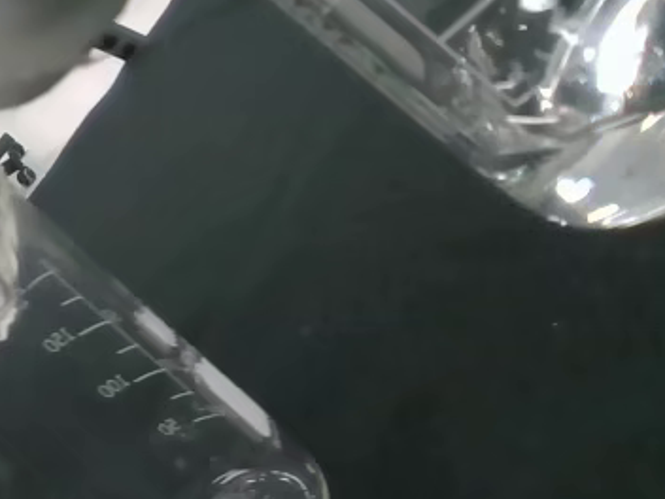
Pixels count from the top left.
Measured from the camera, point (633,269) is 0.23 m away.
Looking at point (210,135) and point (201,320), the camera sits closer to point (201,320).
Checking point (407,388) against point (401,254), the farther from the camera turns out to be point (401,254).
